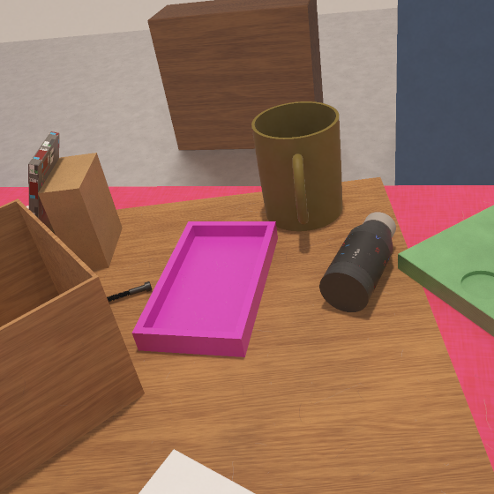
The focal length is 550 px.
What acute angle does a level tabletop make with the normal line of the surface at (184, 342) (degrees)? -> About 0 deg
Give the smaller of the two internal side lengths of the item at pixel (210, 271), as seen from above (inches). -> About 3.1 in
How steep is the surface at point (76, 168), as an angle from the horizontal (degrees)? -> About 0 deg
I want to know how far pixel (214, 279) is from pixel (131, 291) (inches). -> About 3.1 in
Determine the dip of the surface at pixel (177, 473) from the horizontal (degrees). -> About 0 deg
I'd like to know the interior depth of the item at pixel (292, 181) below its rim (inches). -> About 4.0 in
